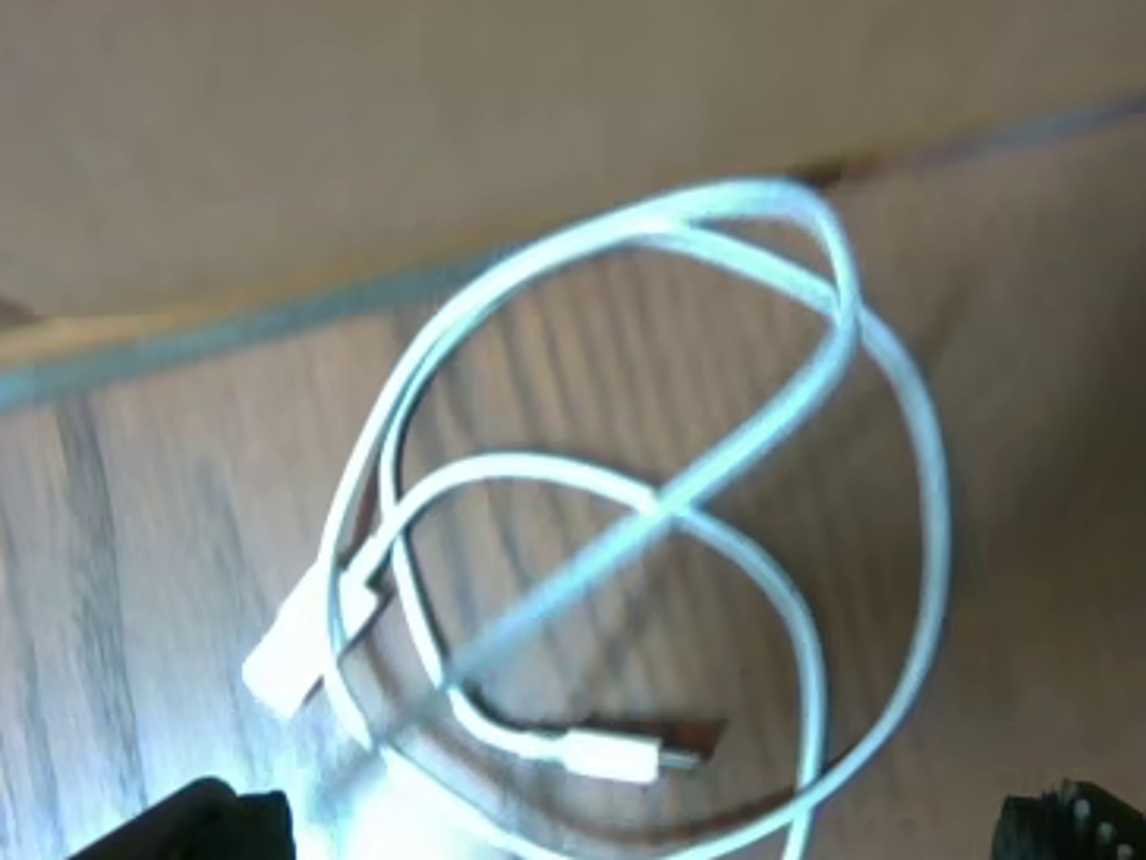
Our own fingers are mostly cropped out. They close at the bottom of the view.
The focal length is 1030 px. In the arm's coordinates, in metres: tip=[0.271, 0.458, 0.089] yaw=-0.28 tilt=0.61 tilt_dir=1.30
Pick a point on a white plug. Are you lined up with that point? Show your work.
White plug: pixel (284, 663)
Going straight down, the gripper lands at: (645, 744)
Offset right in the image ≈ -0.067 m
Offset up in the image ≈ 0.014 m
Image right, in the arm's axes = (cos(yaw), sin(yaw)) = (cos(-0.28), sin(-0.28)) = (0.961, -0.276)
Image up, in the arm's axes = (-sin(yaw), cos(yaw)) = (0.276, 0.961)
Move = offset right × image right + offset up × image up = -0.067 × (0.961, -0.276) + 0.014 × (0.276, 0.961) = (-0.061, 0.032) m
Goal = tip + move = (0.271, 0.458) + (-0.061, 0.032) = (0.210, 0.490) m
Distance to move = √((-0.061)² + 0.032²) = 0.069 m
Lined up (within 0.02 m)? 0.069 ≥ 0.02, so no
